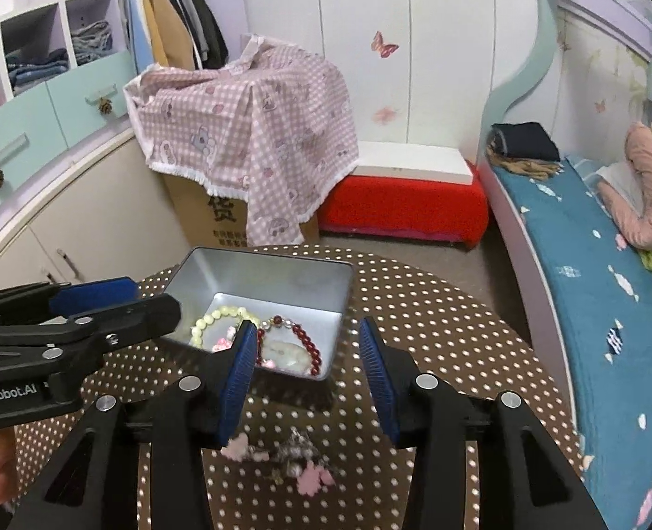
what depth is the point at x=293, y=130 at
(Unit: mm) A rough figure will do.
798mm
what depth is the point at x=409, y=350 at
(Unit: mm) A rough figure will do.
231mm
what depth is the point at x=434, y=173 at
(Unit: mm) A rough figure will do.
1113mm
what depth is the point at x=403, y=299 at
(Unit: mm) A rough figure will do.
269mm
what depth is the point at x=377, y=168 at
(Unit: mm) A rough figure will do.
1154mm
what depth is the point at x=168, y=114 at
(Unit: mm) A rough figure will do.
664mm
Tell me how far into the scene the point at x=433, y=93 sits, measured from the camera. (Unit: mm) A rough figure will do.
1133mm
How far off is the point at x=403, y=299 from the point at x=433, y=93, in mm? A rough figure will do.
1283mm
